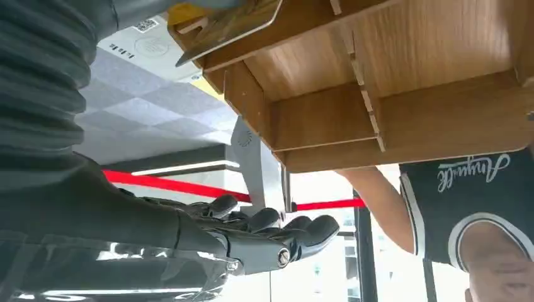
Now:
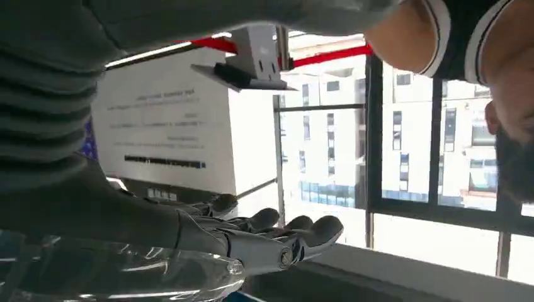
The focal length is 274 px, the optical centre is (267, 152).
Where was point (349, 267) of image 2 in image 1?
out of view
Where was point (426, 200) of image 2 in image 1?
out of view
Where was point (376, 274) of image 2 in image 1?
out of view
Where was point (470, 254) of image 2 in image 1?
out of view
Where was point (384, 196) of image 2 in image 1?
out of view
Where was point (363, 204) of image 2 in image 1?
out of view
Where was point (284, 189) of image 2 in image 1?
out of view
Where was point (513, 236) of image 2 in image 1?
out of view
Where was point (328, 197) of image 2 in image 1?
out of view
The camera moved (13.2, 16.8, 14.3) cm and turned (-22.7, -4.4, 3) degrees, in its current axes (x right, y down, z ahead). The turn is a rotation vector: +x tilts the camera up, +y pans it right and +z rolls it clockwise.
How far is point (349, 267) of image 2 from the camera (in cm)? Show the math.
Same point in image 1: out of view, so can't triangulate
Depth ≈ 314.4 cm
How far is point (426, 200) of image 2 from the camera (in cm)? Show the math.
Same point in image 1: out of view, so can't triangulate
Depth ≈ 310.7 cm
